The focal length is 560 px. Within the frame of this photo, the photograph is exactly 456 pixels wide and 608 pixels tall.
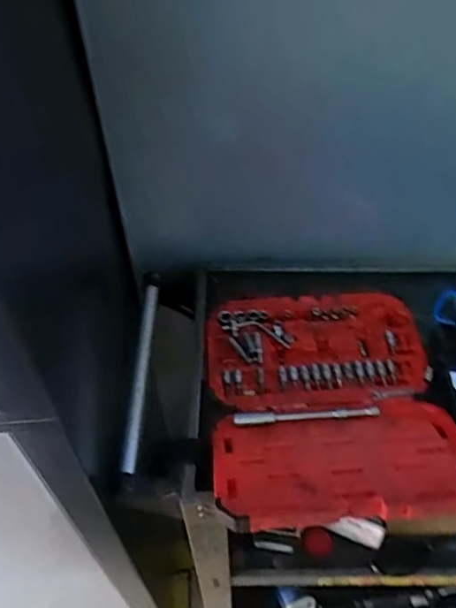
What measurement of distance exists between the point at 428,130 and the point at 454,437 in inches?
16.32

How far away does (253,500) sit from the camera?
1.924 feet

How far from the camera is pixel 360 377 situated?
73.5 centimetres

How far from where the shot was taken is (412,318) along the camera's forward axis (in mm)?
781

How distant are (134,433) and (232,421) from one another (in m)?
0.119

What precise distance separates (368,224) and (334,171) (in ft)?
0.333

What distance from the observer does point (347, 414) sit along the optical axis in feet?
2.275

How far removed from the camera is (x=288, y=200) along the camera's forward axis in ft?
2.758

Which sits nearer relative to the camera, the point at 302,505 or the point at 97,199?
the point at 302,505

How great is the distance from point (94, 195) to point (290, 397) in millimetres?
357

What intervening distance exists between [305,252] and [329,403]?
272mm

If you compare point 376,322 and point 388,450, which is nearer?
point 388,450

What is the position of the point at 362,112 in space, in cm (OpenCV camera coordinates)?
(18.6, -26.3, 77.1)

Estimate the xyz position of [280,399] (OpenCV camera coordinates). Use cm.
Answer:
(6.7, 12.2, 71.2)

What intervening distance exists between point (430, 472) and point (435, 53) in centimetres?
50.8

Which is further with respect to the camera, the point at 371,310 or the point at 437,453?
the point at 371,310

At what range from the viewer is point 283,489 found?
0.596 meters

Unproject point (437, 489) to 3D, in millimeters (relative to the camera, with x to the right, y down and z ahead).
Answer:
(224, 198, 589)

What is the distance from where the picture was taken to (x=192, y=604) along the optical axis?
49.48 inches

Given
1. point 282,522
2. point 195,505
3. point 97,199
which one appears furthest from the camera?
point 97,199

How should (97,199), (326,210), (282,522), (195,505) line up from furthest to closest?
(326,210) > (97,199) > (195,505) > (282,522)

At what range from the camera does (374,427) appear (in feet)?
2.218

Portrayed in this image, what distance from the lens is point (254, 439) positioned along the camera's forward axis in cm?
66.6
